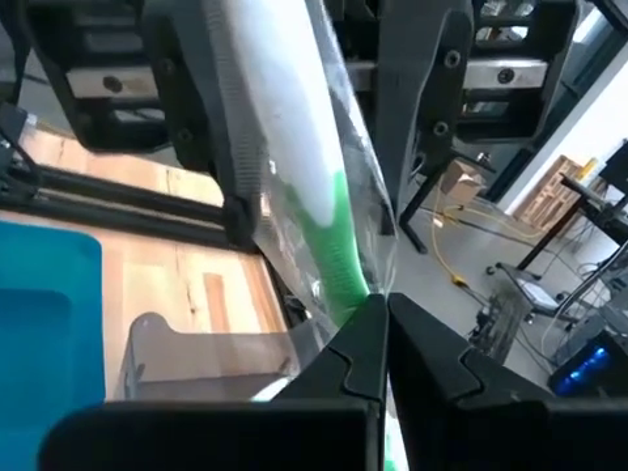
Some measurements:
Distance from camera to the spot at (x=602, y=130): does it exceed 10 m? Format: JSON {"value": false}
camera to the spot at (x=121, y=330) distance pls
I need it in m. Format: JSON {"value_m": 0.41}
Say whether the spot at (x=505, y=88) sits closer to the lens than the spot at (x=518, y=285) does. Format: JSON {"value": true}
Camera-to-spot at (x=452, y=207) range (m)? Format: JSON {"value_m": 4.35}
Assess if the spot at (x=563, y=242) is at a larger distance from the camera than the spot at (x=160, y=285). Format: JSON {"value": true}
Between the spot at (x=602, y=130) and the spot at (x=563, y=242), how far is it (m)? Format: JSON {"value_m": 1.50}
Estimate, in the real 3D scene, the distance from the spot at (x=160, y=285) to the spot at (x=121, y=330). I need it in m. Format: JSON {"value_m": 0.08}
